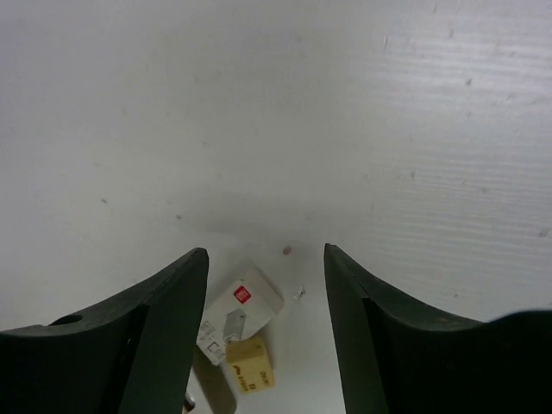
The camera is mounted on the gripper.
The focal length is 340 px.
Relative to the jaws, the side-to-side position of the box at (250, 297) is 10 millimeters to the left.
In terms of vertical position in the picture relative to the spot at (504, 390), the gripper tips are further up.
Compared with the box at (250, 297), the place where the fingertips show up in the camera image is higher.
